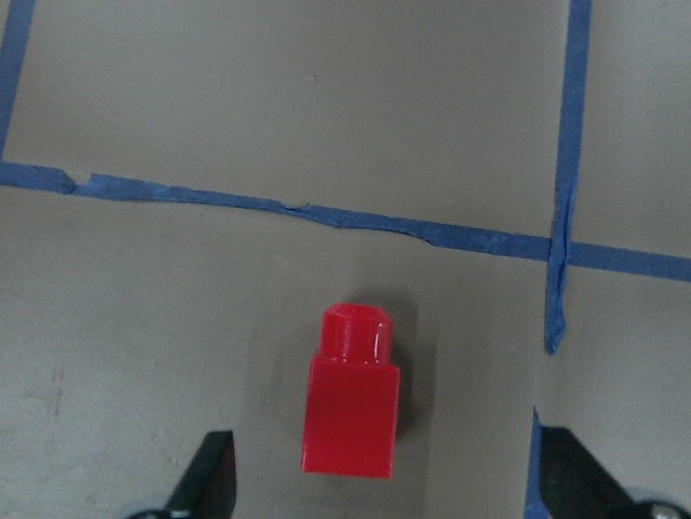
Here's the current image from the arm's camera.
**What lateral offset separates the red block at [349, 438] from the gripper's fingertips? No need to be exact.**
1 cm to the left.

